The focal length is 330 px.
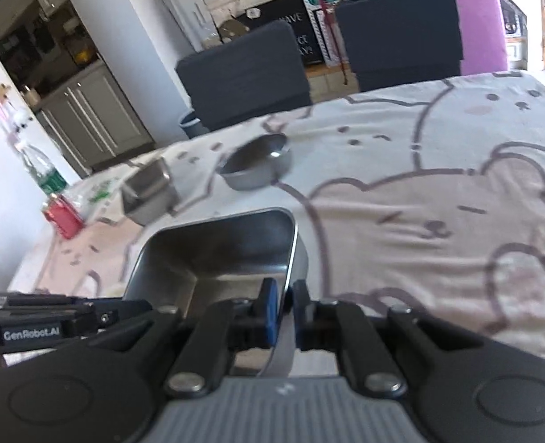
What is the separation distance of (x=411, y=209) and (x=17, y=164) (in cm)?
139.3

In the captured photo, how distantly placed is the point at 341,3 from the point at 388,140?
25.75 inches

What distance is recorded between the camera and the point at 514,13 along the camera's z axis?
53.83 inches

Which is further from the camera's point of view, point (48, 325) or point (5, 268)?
point (5, 268)

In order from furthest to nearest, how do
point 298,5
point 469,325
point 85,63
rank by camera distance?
point 85,63 → point 298,5 → point 469,325

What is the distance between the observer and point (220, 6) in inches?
70.59

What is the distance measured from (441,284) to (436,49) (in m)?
0.87

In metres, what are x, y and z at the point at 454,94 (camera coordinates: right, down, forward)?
(0.316, -0.220, 0.485)

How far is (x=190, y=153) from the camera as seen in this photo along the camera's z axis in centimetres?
67.0

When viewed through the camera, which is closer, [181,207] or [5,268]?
[181,207]

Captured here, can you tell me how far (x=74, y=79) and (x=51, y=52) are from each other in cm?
76.3

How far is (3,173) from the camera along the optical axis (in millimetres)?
975

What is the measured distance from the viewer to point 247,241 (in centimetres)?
20.7

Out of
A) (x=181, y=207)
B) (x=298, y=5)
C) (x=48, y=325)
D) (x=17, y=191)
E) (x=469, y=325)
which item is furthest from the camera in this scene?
(x=298, y=5)

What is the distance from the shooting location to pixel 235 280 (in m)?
0.22

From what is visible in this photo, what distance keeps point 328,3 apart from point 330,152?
1.63 m

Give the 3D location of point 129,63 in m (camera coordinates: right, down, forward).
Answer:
(-1.027, -1.108, 2.006)

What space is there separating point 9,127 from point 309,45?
5.727 feet

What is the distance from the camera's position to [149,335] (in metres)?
0.07

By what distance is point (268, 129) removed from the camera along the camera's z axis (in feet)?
1.98

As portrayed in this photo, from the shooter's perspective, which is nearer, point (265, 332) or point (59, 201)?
point (265, 332)

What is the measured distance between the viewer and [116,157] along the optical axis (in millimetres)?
2728

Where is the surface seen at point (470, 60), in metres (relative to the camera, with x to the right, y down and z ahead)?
(1.117, -0.905, 1.472)
